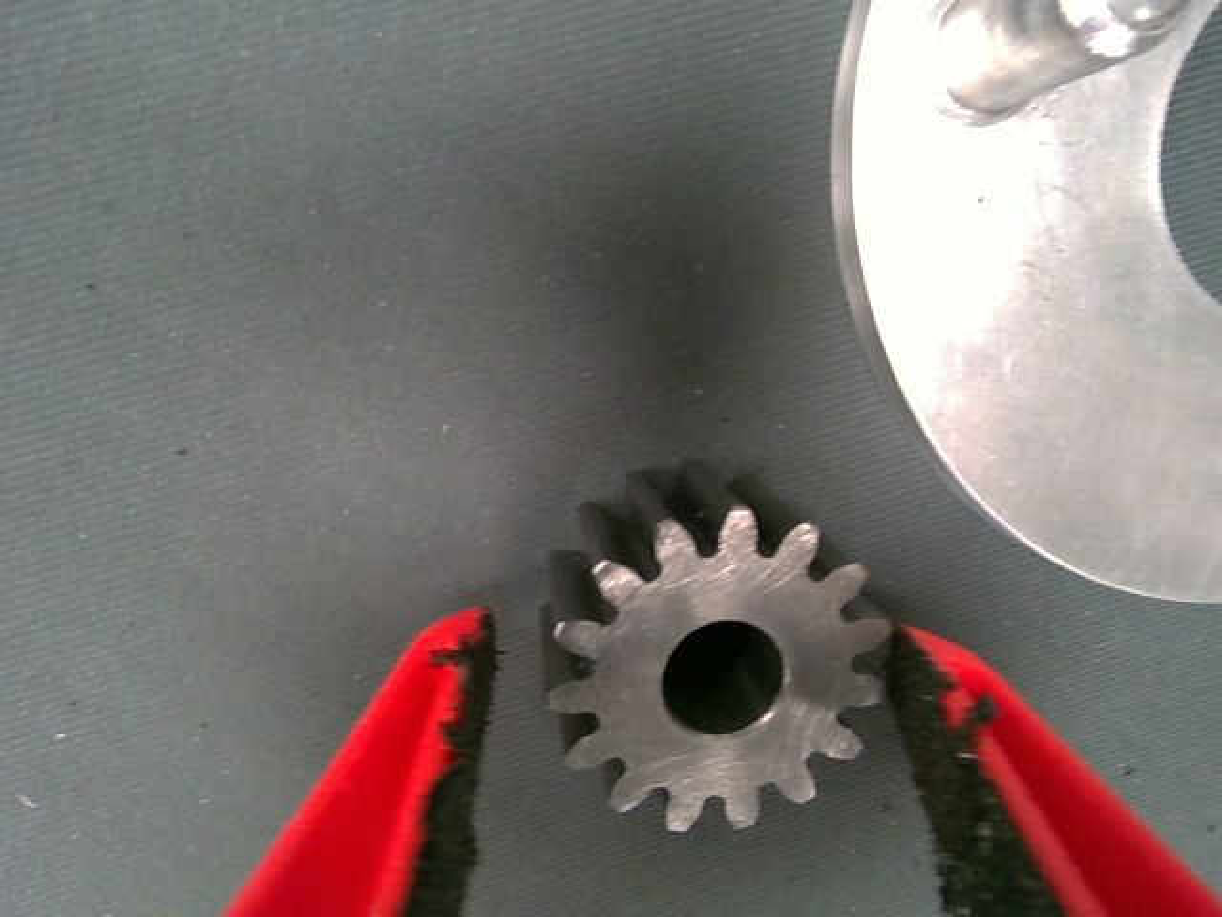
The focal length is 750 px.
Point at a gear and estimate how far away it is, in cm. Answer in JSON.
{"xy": [722, 679], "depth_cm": 9.6}
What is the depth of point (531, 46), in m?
0.091
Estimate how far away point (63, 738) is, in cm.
10.2
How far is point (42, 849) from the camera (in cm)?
10.5
